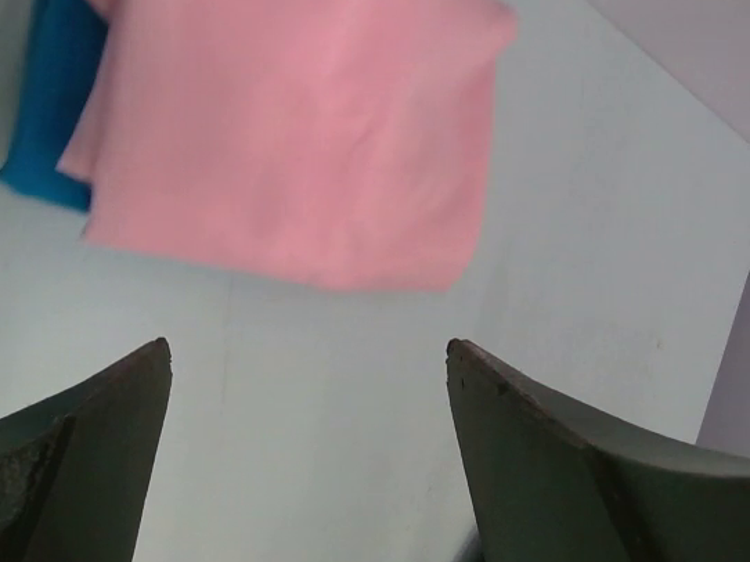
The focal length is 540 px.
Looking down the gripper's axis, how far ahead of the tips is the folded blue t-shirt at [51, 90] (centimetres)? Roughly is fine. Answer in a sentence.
In the pointing direction, the distance still to close between the jaws and the folded blue t-shirt at [51, 90] is 10 cm.
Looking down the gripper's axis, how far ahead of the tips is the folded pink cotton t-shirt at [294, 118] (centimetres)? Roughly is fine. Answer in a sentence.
In the pointing direction, the distance still to close between the jaws and the folded pink cotton t-shirt at [294, 118] is 11 cm.
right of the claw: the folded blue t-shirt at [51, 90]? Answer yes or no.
no
